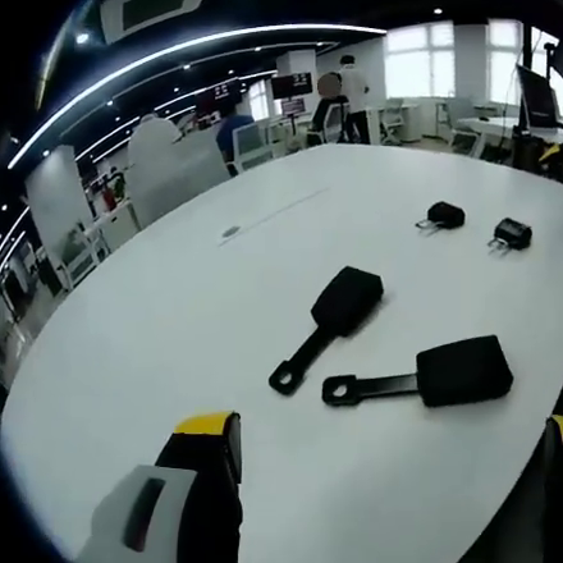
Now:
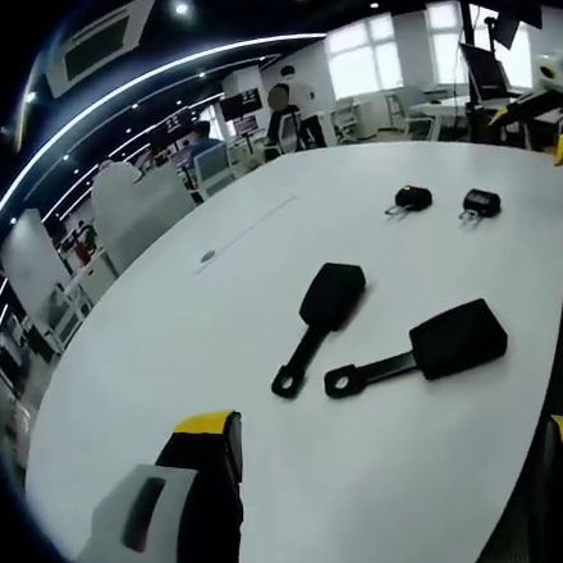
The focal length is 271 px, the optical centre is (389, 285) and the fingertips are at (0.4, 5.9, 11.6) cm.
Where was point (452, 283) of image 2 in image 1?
[469, 311]
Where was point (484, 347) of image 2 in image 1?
[487, 385]
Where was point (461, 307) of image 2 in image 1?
[473, 340]
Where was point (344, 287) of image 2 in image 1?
[361, 294]
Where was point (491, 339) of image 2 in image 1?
[496, 380]
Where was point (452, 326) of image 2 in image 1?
[460, 359]
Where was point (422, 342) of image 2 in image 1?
[428, 367]
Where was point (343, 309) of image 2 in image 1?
[355, 315]
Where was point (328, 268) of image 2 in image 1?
[347, 271]
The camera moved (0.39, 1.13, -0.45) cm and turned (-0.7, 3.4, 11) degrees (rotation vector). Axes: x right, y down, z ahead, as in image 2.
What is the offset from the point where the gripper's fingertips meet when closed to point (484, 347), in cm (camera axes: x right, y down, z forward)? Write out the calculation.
Match in image 1: (487, 385)
Lens distortion: too large to triangulate
Depth by eye ≈ 20.8 cm
Right of the camera ≈ 7.8 cm
Down from the camera ≈ 5.0 cm
From the fingertips = (right, down, depth) - fingertips = (7.8, 5.0, 20.8) - (0.4, 5.9, 11.6) = (7.4, -0.9, 9.2) cm
Between the fingers? no
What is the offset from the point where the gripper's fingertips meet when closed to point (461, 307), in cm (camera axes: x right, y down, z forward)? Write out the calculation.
Match in image 1: (473, 340)
Lens distortion: too large to triangulate
Depth by eye ≈ 23.7 cm
Right of the camera ≈ 6.5 cm
Down from the camera ≈ 2.0 cm
From the fingertips = (right, down, depth) - fingertips = (6.5, 2.0, 23.7) - (0.4, 5.9, 11.6) = (6.1, -3.9, 12.1) cm
Between the fingers? no
